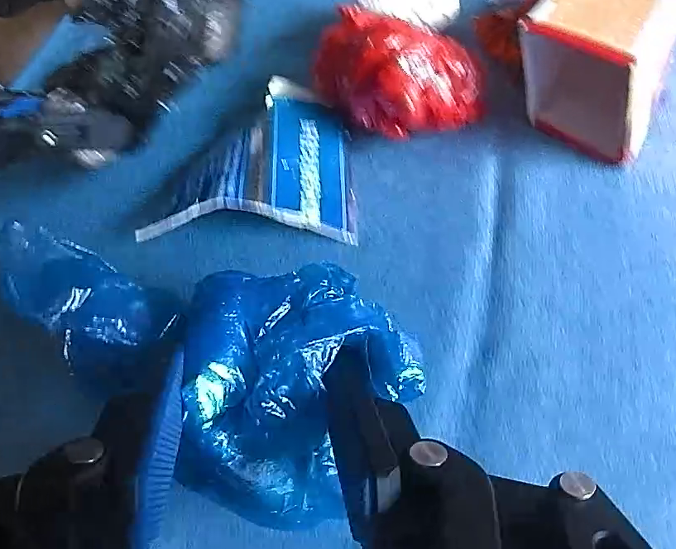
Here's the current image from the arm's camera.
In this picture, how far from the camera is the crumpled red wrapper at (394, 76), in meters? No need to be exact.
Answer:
0.17 m
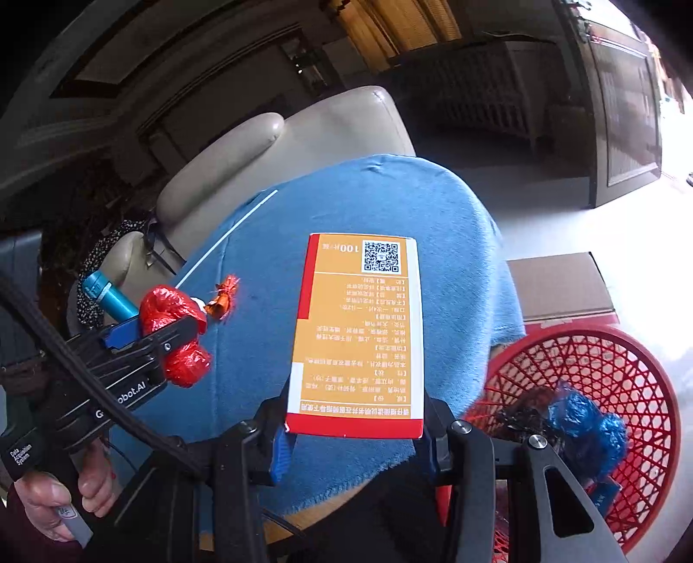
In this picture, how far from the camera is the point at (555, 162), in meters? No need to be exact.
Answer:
1.15 m
